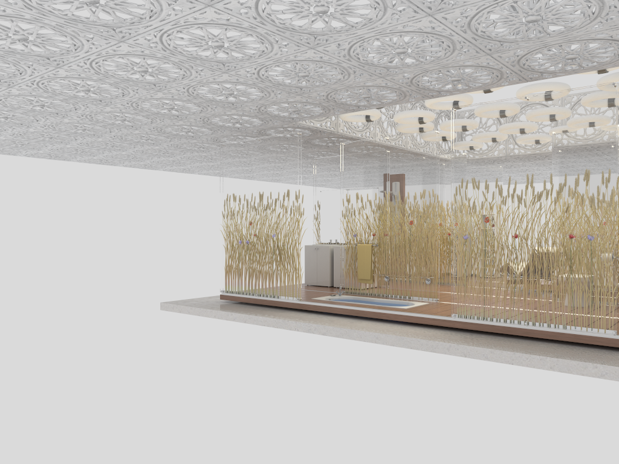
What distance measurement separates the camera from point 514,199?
20.2 feet

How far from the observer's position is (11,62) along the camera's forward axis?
5.45m

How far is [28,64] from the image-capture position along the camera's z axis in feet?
18.2

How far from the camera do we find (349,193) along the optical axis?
9139 millimetres

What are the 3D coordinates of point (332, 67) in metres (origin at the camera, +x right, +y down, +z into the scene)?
(0.24, -1.73, 5.64)

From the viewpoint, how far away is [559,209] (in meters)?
5.84

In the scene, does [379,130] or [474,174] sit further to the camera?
[379,130]

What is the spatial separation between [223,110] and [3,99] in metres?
2.83

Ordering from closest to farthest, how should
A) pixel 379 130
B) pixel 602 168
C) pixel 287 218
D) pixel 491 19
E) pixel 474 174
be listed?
pixel 491 19 → pixel 602 168 → pixel 474 174 → pixel 287 218 → pixel 379 130

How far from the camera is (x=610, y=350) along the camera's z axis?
18.2 feet

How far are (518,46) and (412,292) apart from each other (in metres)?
4.33

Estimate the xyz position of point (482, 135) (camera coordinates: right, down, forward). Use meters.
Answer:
(2.06, -1.15, 6.39)

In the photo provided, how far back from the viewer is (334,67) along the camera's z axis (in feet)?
18.4

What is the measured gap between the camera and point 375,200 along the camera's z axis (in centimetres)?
881

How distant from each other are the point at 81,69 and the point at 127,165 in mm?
8659

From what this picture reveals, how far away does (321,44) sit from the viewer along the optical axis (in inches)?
194

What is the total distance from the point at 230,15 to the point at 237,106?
3.14 m

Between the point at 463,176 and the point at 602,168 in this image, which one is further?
the point at 463,176

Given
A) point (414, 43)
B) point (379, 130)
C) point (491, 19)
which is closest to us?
point (491, 19)

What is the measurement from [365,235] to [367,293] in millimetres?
965

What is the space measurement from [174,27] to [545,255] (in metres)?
4.47

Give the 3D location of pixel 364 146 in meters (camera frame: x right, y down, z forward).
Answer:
(0.92, -1.43, 8.94)

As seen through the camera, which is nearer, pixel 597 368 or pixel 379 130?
pixel 597 368
